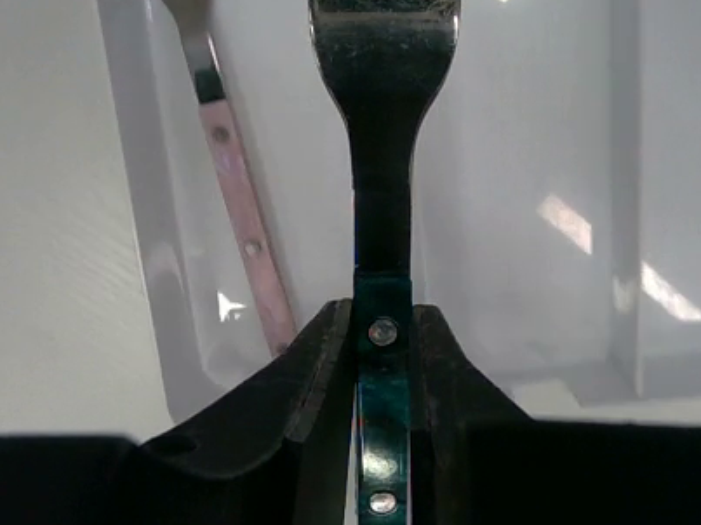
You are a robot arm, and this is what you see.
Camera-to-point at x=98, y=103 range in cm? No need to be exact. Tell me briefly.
Around 27 cm.
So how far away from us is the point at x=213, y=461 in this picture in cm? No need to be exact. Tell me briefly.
7 cm or so.
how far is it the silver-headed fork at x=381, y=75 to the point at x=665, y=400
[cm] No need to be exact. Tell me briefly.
The distance is about 24 cm.
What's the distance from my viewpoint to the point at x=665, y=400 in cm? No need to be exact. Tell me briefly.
It's 29 cm away.
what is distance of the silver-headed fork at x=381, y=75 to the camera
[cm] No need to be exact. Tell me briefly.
Approximately 12 cm.
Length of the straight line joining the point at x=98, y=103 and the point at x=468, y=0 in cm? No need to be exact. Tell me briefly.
It's about 15 cm.
